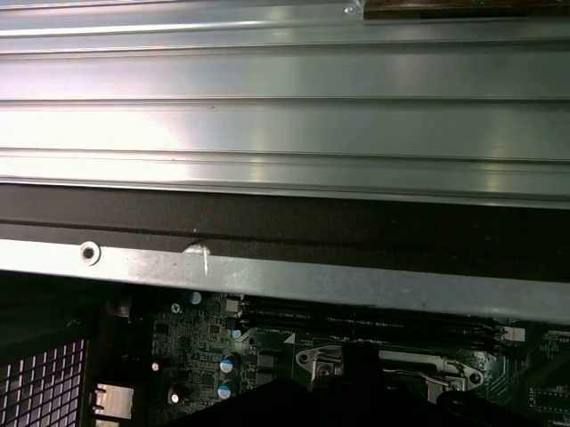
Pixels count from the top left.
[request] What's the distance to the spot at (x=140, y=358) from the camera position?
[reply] About 21.9 centimeters.
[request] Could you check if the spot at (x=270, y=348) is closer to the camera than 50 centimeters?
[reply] Yes.
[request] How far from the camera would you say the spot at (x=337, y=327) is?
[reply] About 20.3 centimeters.
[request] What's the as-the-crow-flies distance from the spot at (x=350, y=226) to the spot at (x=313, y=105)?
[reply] About 19.3 centimeters.
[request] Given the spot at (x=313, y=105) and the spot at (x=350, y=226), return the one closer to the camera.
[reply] The spot at (x=350, y=226).
